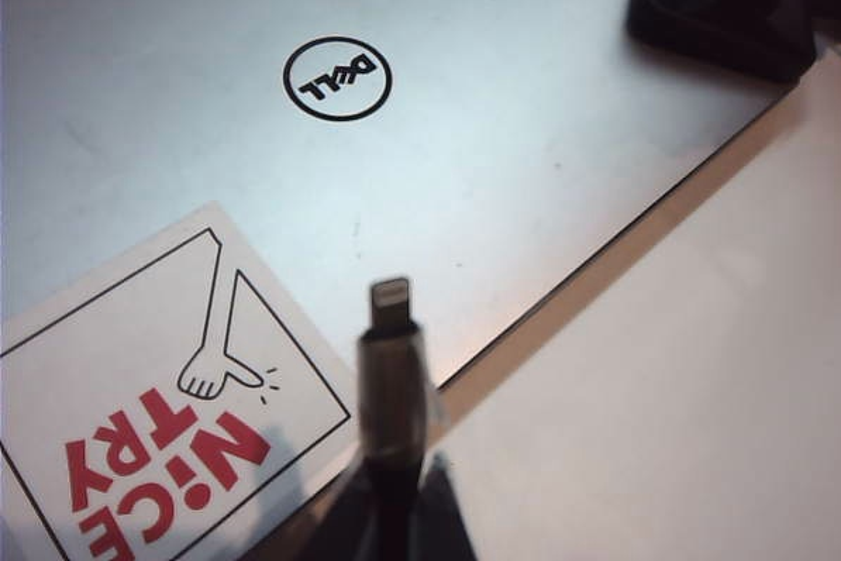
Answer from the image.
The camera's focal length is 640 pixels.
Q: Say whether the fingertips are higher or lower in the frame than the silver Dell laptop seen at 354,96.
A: lower
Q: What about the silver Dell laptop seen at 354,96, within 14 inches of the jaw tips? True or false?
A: true
